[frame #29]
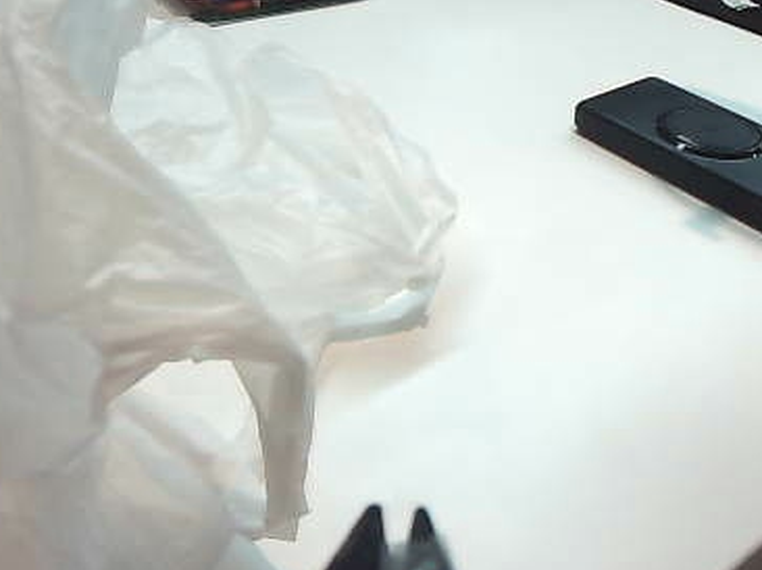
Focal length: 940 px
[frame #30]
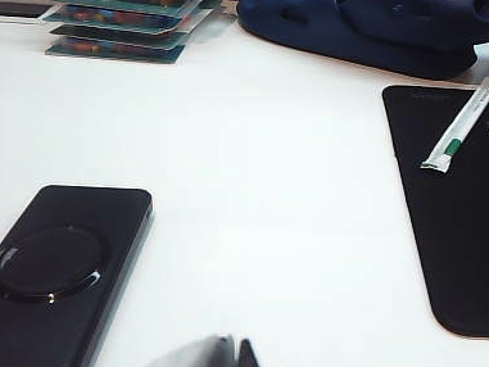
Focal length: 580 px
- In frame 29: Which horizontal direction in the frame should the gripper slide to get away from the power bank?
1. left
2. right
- 1
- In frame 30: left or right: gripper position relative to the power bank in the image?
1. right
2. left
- 1
